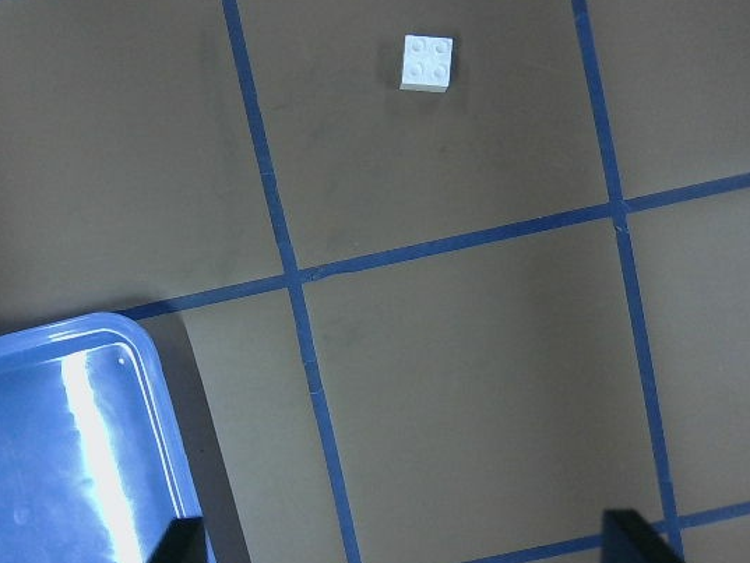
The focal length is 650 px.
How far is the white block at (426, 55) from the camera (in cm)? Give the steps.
Real size ≈ 3.5 cm
Edges: (424, 89), (428, 37)
Apparent size = sqrt((428 - 424)^2 + (89 - 37)^2) = 52 px
Distance from the camera = focal length * real size / apparent size = 650 * 3.5 / 52 = 43.8 cm
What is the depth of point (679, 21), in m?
0.450
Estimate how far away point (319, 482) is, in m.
0.480
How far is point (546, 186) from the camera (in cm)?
46.1
